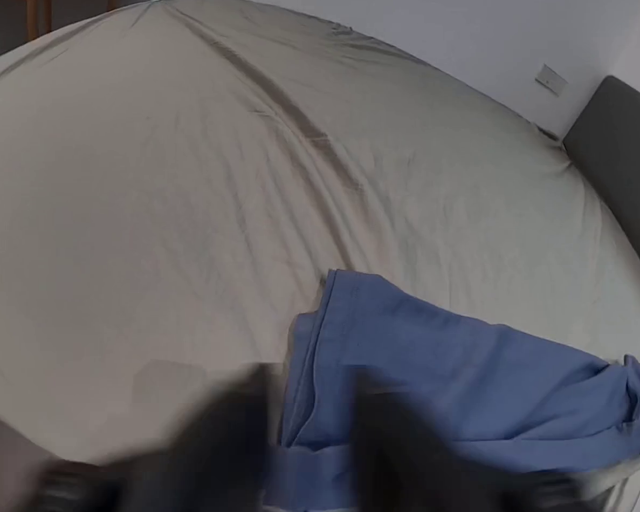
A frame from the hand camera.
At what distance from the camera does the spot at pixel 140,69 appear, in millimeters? The spot at pixel 140,69 sits about 397 millimeters away.
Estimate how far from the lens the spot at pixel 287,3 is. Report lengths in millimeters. Somewhere near 1016 millimeters.
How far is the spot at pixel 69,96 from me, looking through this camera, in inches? Depth: 12.1 inches.
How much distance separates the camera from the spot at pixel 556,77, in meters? It's roughly 1.019 meters from the lens.
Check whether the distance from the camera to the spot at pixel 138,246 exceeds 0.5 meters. no
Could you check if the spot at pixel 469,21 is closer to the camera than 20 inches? no
